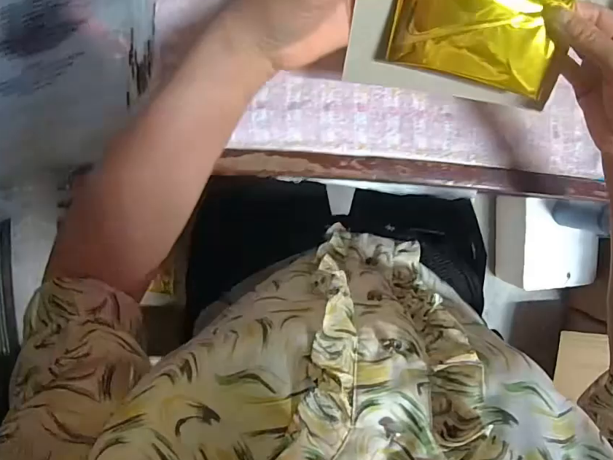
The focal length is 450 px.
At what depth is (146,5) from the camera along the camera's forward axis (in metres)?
0.361

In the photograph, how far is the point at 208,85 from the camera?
268 millimetres

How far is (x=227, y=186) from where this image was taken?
0.562m

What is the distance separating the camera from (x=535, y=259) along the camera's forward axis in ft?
3.214

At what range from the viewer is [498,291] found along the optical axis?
1.126 metres

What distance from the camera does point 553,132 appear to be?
393 millimetres

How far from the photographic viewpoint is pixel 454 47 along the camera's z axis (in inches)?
10.57

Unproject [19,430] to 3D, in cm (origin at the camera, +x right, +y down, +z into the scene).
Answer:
(-15.1, 10.1, 18.0)

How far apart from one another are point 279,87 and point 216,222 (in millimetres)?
232

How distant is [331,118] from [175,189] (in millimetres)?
157

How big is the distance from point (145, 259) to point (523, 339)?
3.612 feet

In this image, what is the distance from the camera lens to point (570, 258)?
3.221ft

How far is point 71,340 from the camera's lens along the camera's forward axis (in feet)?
0.794

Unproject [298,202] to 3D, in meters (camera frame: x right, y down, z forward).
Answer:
(-0.011, -0.037, 0.601)

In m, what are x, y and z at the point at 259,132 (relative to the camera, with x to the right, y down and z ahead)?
(-0.041, -0.084, 0.381)
